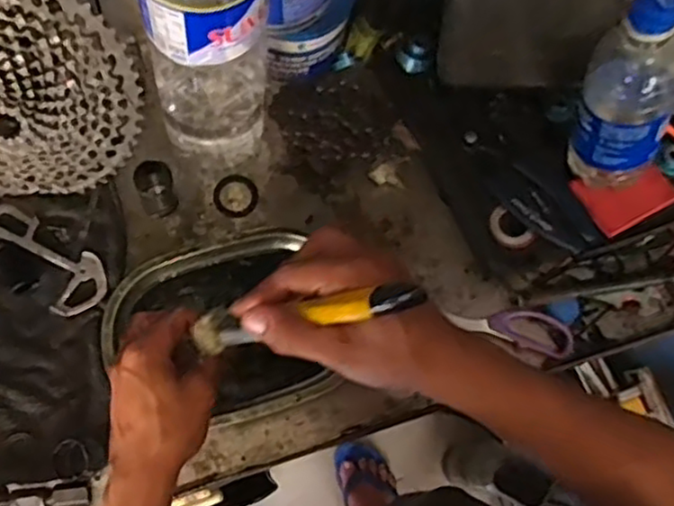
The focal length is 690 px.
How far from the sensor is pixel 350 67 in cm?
67.4

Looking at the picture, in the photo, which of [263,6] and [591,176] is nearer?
[263,6]

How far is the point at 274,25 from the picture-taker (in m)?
0.584

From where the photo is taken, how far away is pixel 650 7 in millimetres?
482

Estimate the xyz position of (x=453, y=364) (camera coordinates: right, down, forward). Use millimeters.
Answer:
(69, 69, 427)

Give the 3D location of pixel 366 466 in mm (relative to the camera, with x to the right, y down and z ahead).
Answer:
(56, 426, 1352)

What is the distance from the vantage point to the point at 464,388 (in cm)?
42.9

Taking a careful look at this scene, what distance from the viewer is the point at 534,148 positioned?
0.640 m

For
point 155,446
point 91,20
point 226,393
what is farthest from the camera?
point 226,393

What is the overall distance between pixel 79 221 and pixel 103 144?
0.248 ft

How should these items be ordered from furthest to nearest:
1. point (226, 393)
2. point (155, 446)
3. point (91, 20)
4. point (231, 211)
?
1. point (231, 211)
2. point (226, 393)
3. point (91, 20)
4. point (155, 446)

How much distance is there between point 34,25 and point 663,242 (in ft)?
1.835

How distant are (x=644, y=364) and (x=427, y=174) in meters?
0.681

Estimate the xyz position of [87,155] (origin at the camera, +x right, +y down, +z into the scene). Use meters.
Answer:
(-0.215, -0.083, 0.584)

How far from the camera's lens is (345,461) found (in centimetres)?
135.1

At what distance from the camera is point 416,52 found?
635 mm

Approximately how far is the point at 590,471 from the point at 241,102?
41.4 cm

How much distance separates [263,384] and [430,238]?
0.204m

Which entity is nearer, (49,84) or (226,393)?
(49,84)

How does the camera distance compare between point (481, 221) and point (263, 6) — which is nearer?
point (263, 6)

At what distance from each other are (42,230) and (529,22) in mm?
439

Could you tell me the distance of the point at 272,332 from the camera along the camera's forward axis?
42.6cm

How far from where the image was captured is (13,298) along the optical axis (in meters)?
0.577
